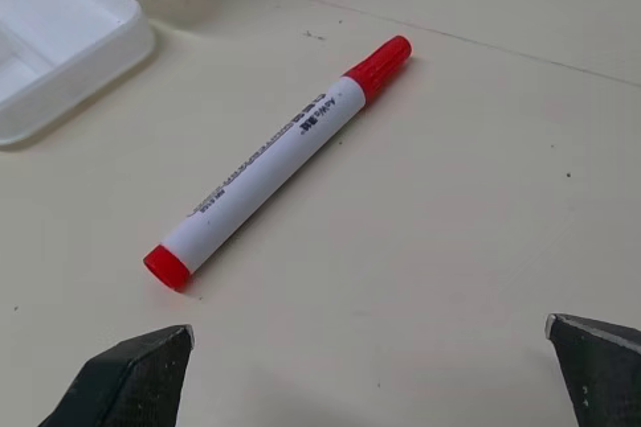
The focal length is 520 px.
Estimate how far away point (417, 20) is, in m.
0.23
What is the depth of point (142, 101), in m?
0.21
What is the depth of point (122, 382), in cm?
7.0
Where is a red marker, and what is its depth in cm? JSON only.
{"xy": [278, 157], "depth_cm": 17.4}
